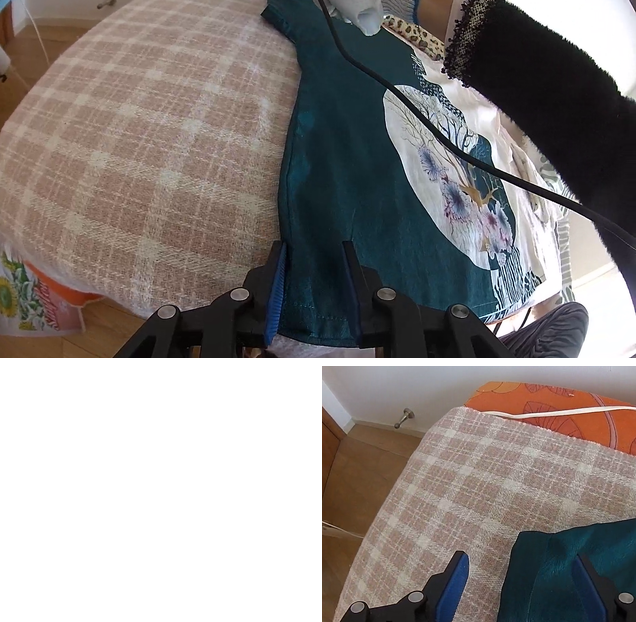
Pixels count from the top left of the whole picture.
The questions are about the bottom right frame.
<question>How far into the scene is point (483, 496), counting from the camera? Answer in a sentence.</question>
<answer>Point (483, 496) has a depth from the camera of 18.7 centimetres.</answer>
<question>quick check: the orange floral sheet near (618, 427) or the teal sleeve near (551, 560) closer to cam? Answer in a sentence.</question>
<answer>Out of the orange floral sheet near (618, 427) and the teal sleeve near (551, 560), closest to the camera is the teal sleeve.</answer>
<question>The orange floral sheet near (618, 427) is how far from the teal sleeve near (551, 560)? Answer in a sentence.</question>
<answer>Measured in 3D, the distance from the teal sleeve near (551, 560) to the orange floral sheet near (618, 427) is 16.4 centimetres.</answer>
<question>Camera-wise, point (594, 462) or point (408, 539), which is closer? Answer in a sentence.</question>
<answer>Between point (594, 462) and point (408, 539), the one that comes first in depth is point (594, 462).</answer>
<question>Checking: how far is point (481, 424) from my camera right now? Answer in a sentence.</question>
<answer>The distance from the camera to point (481, 424) is 23.0 centimetres.</answer>
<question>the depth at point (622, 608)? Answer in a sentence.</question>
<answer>Point (622, 608) sits 5.6 centimetres from the camera.</answer>
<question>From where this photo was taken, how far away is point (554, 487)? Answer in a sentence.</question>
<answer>Seen from the camera, point (554, 487) lies at a depth of 16.9 centimetres.</answer>
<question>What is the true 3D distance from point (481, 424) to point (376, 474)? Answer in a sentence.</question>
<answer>The distance separating point (481, 424) and point (376, 474) is roughly 85.4 centimetres.</answer>
